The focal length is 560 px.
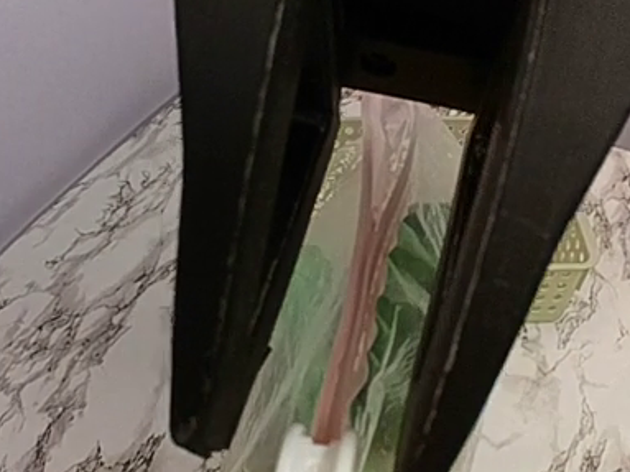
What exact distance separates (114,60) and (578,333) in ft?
2.101

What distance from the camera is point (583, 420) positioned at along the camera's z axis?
0.394m

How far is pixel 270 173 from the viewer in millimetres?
64

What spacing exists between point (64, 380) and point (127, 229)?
194 mm

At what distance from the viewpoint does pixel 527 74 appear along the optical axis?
0.176 ft

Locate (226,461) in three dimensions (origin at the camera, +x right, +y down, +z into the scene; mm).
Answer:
(-66, 170, 392)

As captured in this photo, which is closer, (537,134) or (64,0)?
(537,134)

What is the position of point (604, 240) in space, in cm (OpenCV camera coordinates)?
(30.3, 0.3, 52.9)

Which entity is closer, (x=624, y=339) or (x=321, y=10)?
(x=321, y=10)

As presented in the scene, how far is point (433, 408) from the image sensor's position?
6.0 cm

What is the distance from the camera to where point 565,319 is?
46.4 cm

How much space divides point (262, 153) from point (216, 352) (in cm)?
2.3

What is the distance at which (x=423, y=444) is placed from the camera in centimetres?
6.1

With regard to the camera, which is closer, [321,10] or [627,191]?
[321,10]

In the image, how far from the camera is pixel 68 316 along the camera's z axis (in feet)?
1.671

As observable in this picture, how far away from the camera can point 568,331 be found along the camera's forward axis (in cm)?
45.6

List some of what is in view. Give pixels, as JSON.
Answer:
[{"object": "zipper strip", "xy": [356, 278]}]
